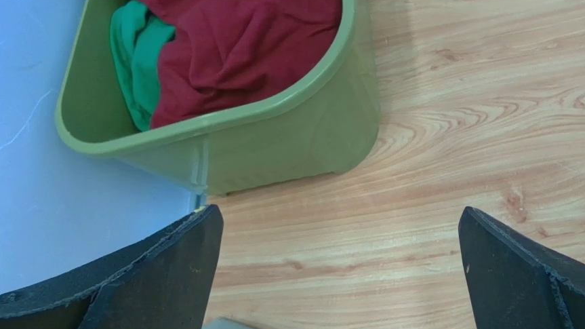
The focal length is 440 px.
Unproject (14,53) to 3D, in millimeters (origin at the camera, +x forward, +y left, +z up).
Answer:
(403, 236, 95)

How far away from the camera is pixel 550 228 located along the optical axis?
1.129 ft

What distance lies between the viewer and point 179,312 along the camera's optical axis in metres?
0.12

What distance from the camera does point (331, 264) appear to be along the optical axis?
0.42 metres

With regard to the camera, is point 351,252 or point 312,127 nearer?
point 312,127

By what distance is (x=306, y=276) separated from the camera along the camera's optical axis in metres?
0.42

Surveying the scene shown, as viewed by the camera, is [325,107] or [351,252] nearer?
[325,107]

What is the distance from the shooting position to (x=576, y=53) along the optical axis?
0.39 metres

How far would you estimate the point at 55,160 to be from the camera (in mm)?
416

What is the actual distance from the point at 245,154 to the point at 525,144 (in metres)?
0.25

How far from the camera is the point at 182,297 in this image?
0.12 m

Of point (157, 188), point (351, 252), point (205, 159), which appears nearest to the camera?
point (205, 159)

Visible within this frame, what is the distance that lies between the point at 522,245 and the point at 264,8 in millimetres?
335

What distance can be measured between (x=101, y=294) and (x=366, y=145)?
366 mm

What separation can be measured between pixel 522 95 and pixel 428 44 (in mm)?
119

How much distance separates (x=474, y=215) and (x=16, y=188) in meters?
0.38

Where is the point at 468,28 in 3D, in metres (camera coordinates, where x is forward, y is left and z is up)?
(0.457, -0.190, 0.147)

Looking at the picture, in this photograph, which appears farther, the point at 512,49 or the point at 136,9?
the point at 136,9

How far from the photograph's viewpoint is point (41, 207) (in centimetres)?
39.7

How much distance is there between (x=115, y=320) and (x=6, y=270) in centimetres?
34.2

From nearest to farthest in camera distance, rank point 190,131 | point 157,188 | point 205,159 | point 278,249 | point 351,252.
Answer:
point 190,131 < point 205,159 < point 351,252 < point 278,249 < point 157,188

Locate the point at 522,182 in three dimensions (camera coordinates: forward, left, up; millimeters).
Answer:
(369, -204, -16)

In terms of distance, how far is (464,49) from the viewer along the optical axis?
1.472 feet
